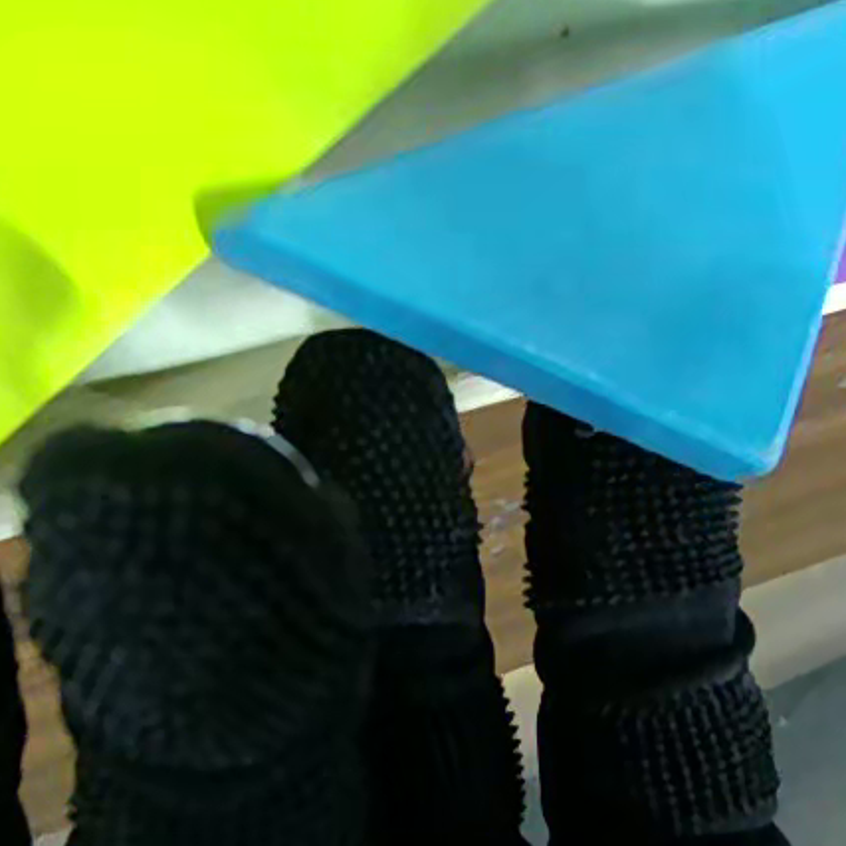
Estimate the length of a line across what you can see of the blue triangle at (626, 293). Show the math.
Actual span ≈ 3.2 cm
Opposite edges: (560, 100), (686, 465)
Span in pixels = √((686 − 560)² + (465 − 100)²) = 386 px
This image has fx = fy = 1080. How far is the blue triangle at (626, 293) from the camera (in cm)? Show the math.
Distance = focal length × actual span ÷ span in pixels = 1080 × 3.2 ÷ 386 = 9.0 cm
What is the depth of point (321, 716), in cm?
7.5
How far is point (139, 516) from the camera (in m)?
0.066
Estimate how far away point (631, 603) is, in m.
0.110
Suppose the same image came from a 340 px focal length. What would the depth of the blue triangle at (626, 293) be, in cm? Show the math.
Distance = focal length × actual span ÷ span in pixels = 340 × 3.2 ÷ 386 = 2.8 cm
